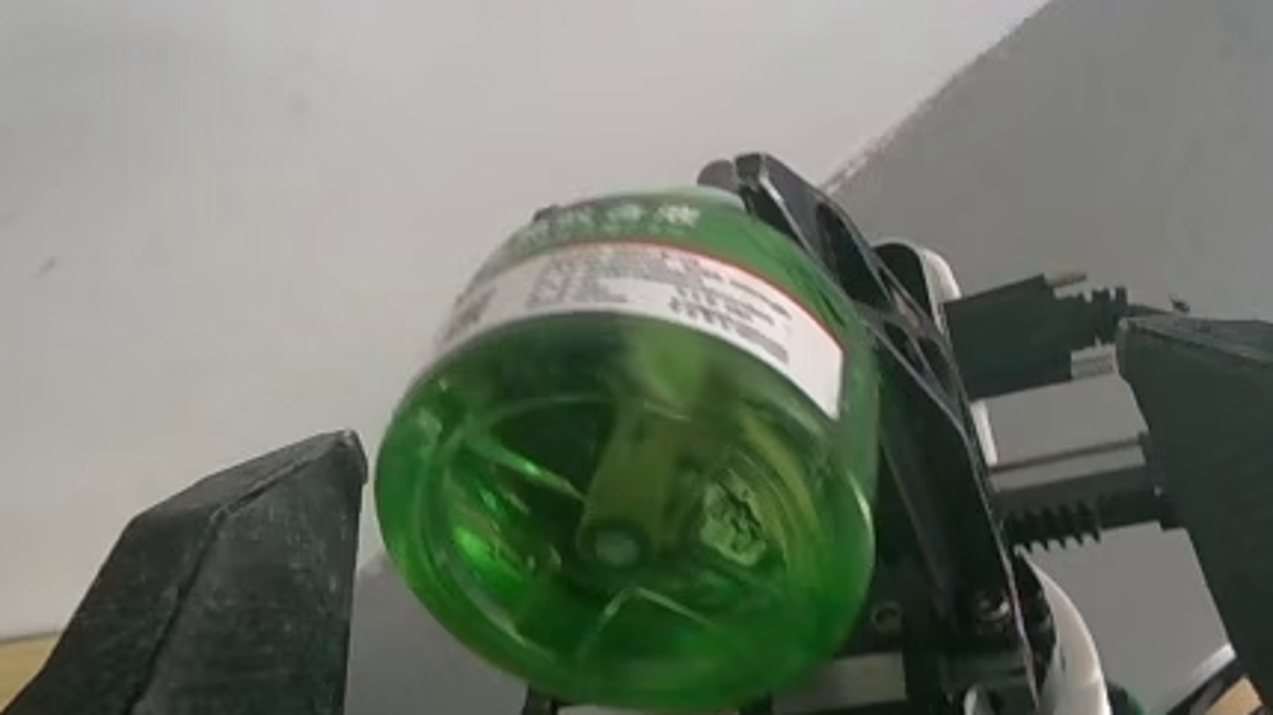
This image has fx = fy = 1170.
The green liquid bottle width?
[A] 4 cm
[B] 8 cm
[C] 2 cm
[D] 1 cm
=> [A]
